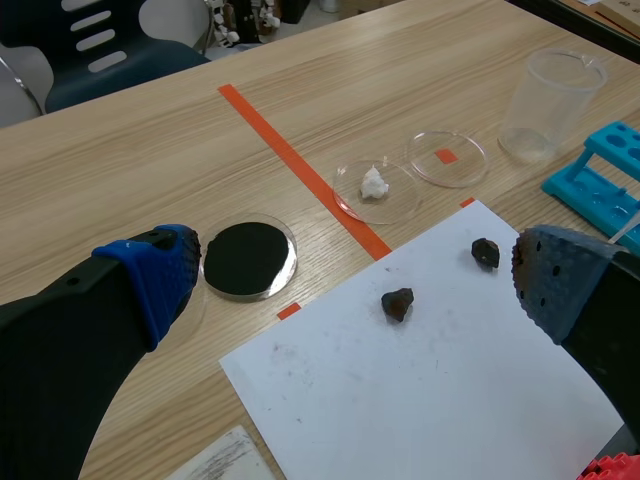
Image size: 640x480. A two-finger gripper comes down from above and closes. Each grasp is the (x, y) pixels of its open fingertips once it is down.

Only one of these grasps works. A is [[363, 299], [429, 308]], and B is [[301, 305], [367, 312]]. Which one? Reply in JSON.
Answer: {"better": "A", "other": "misses"}

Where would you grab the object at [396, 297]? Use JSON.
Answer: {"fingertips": [[363, 308], [431, 305]]}

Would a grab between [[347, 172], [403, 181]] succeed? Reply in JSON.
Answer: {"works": false, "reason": "slips"}

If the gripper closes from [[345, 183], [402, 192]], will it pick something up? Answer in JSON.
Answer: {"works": true}

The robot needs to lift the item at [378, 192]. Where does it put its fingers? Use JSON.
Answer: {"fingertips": [[351, 183], [396, 190]]}

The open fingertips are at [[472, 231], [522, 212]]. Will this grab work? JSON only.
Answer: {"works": false, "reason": "misses"}

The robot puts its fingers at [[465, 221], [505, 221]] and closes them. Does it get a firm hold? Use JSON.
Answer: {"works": false, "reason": "misses"}

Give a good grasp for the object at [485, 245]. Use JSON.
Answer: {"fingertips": [[460, 256], [504, 256]]}

